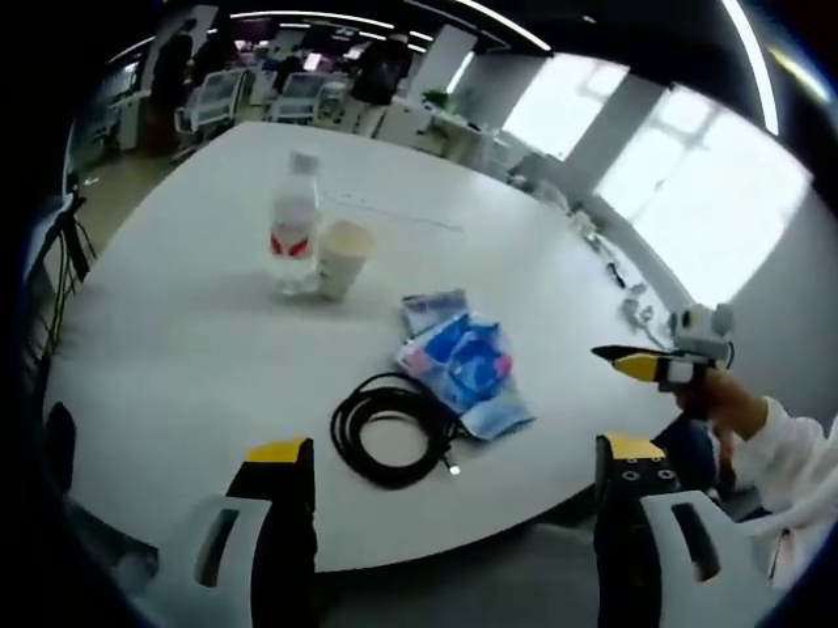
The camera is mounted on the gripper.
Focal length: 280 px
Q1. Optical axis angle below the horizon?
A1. 43 degrees

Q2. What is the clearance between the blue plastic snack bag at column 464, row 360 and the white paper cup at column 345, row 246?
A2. 9 centimeters

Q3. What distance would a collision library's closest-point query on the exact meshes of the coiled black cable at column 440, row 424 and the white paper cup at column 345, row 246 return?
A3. 11 centimeters

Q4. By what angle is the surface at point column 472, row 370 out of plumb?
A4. 78 degrees

